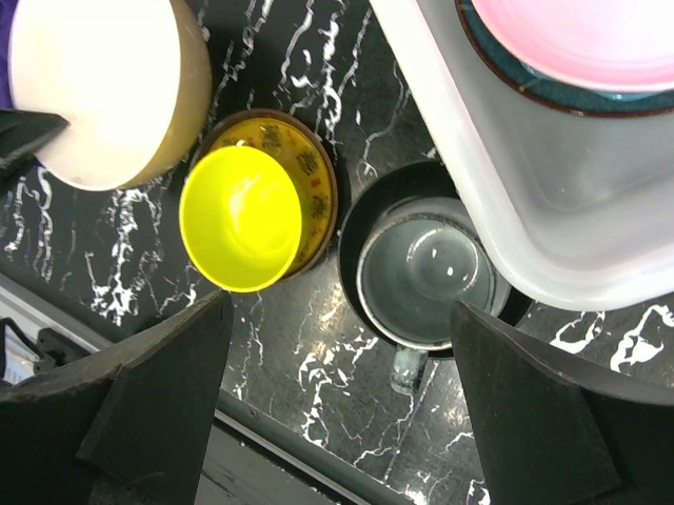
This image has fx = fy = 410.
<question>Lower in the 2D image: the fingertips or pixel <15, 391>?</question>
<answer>Pixel <15, 391>.</answer>
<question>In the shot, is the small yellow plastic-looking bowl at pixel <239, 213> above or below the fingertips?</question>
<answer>Above.</answer>
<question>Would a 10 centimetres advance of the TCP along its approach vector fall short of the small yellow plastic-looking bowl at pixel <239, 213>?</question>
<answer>Yep.</answer>
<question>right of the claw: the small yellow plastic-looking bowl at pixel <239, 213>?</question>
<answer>Nope.</answer>
